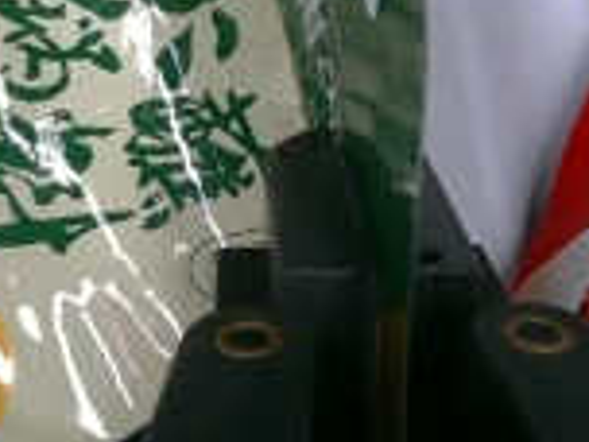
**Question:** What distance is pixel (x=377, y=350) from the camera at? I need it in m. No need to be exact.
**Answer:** 0.08 meters

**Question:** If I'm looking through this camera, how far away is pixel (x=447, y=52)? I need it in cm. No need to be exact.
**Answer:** 15 centimeters

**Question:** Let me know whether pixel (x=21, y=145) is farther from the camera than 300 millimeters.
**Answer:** No

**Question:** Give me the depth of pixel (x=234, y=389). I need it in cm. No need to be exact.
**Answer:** 6 centimeters

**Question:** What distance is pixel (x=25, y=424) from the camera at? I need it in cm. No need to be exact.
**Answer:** 13 centimeters

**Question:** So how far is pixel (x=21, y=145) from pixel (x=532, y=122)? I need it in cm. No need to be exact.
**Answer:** 9 centimeters

